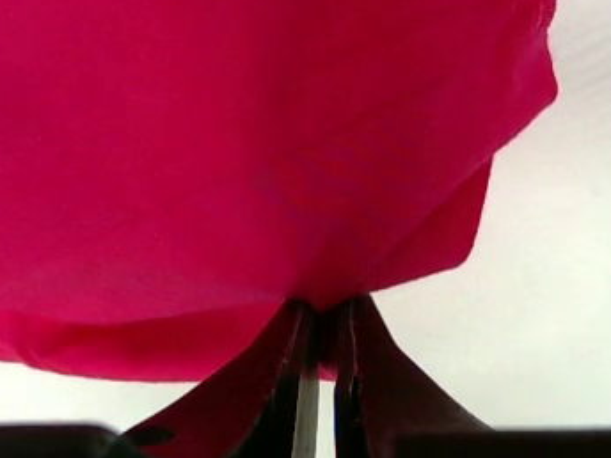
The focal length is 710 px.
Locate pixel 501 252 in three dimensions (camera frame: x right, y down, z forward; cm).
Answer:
(6.5, 0.8, 22.7)

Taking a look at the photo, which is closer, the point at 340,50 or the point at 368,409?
the point at 368,409

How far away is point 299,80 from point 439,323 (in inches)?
4.47

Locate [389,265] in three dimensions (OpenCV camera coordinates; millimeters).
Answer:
(22, 10, 185)

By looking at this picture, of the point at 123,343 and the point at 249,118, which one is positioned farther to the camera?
the point at 123,343

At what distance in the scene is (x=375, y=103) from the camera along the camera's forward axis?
6.90 inches

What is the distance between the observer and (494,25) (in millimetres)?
164

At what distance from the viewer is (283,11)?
0.17m

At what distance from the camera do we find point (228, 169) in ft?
0.63

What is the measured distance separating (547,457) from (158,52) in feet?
0.53

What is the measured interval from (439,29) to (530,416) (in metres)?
0.18

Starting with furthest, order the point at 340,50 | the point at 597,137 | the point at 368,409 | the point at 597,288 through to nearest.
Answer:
the point at 597,288, the point at 597,137, the point at 340,50, the point at 368,409

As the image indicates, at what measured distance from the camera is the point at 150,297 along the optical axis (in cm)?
21.5

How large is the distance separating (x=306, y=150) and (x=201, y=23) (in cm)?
4.1

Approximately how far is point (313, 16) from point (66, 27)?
62 millimetres

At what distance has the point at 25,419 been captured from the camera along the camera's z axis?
288mm

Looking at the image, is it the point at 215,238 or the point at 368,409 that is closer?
the point at 368,409

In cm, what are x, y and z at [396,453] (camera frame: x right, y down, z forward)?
(0.4, 1.1, 3.4)

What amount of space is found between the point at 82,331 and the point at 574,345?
0.17 meters

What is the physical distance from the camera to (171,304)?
0.21m

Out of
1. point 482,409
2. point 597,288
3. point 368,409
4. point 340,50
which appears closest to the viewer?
point 368,409

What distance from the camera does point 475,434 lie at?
0.106ft

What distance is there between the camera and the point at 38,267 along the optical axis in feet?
0.72
